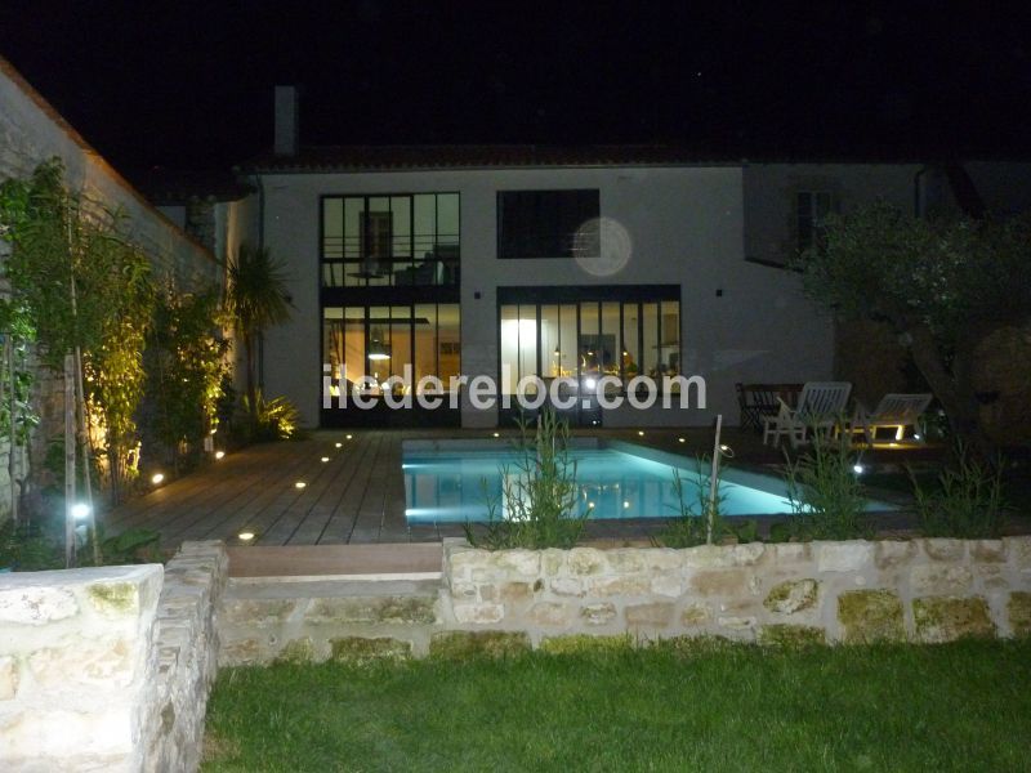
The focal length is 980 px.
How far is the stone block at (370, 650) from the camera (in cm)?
425.0
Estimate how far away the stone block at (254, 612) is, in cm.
423.8
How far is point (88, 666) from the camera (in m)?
2.057
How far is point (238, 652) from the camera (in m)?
4.219
